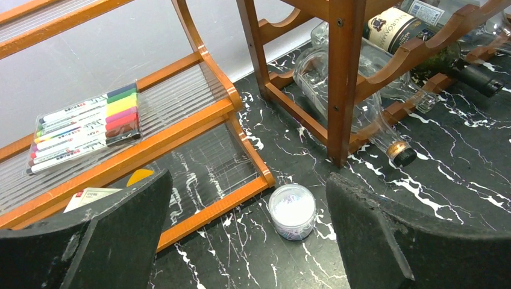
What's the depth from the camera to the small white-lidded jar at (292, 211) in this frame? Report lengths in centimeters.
32.8
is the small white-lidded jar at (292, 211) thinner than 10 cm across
yes
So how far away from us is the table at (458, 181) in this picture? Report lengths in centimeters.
35.2
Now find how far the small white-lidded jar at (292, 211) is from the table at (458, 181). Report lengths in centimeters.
23.6
